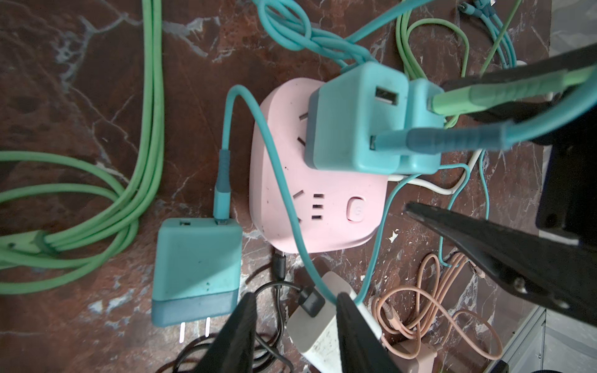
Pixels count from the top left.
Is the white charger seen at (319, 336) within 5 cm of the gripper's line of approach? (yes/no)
no
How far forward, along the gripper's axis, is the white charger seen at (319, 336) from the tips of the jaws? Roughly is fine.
about 2 cm
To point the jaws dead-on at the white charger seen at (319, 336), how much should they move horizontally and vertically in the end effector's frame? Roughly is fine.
2 cm to the right / 6 cm down
